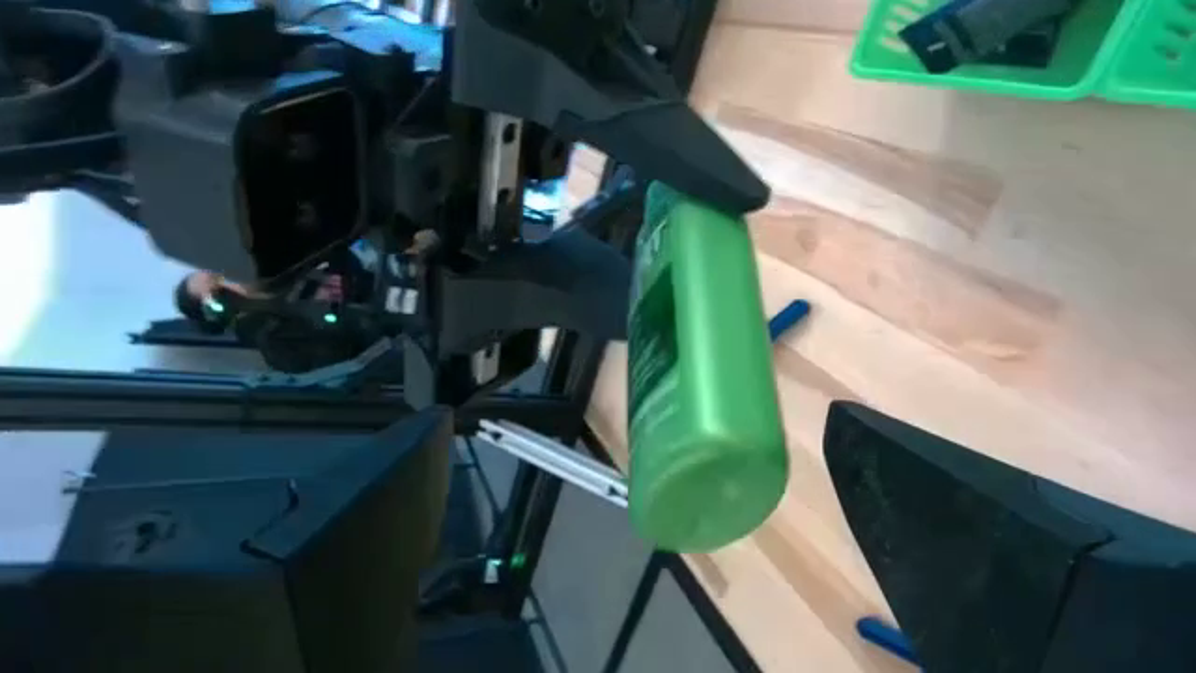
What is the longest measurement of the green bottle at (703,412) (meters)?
0.072 m.
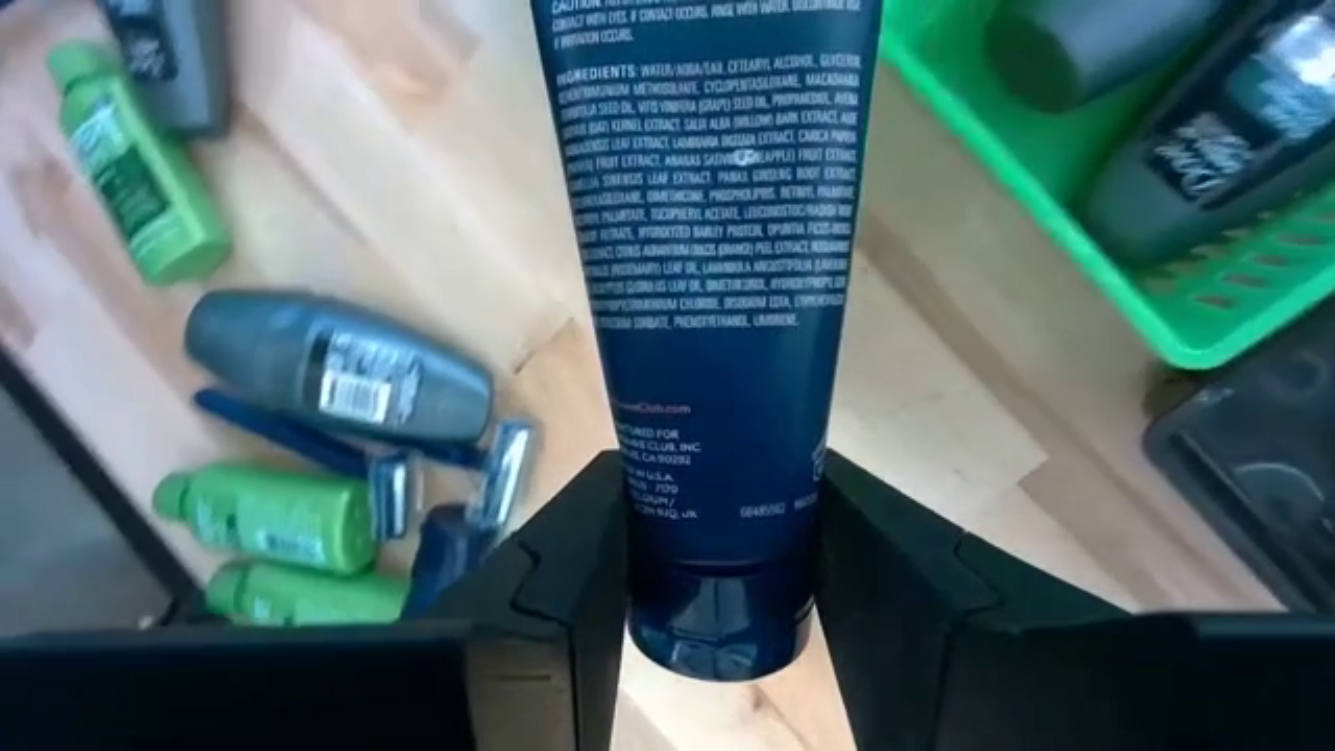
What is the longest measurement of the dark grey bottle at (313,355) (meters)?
0.113 m.
